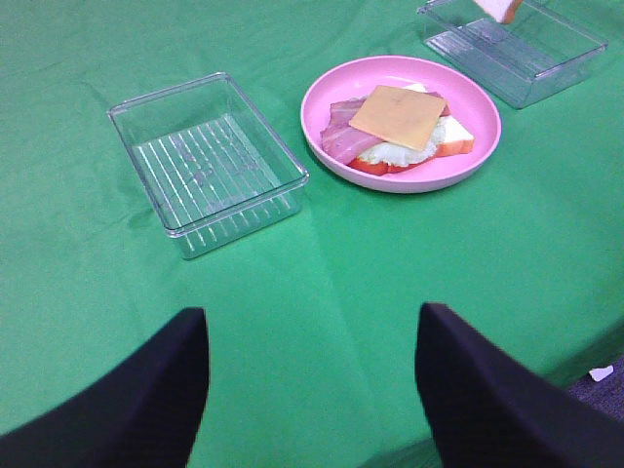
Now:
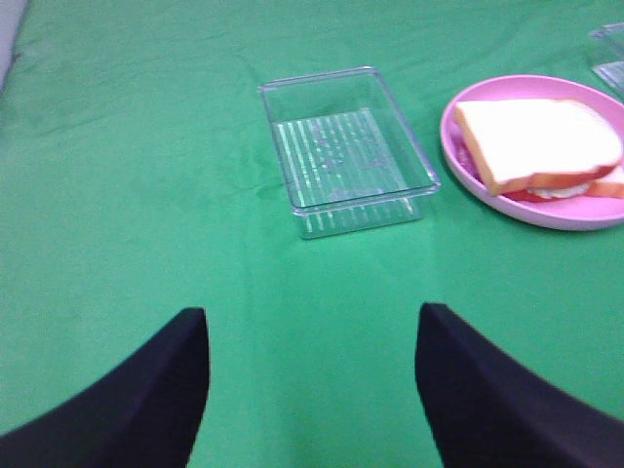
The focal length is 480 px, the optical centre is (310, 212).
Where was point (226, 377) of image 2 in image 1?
hidden
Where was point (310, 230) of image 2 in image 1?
[192, 249]
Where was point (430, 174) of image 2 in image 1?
[298, 166]
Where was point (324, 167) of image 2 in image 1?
[194, 181]
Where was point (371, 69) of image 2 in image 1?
[223, 75]
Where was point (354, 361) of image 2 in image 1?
[261, 367]
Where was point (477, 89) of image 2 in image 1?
[327, 77]
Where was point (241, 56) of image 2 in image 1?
[83, 82]
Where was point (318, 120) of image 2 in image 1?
[179, 134]
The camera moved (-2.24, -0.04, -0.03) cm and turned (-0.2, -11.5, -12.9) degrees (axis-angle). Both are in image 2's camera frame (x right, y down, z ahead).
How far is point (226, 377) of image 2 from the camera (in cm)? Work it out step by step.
Same point in image 1: hidden, so can't triangulate
Estimated depth ~ 36.1 cm
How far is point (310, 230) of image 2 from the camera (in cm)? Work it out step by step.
Same point in image 1: (192, 249)
Lens distortion: small
Without the rotation = (192, 249) rotated by (0.2, 11.5, 12.9) degrees = (285, 230)
Shift in x = 285 - 310 = -25 px
Pixels from centre = 285 - 310 = -25 px
Depth = (focal length * move right - pixels from centre * move ahead) / shift = (480 * (-2.24) - (-25) * (-0.03)) / (-25) = (-1075.2 - 0.75) / (-25) = -1075.95 / (-25) = 43.0 cm
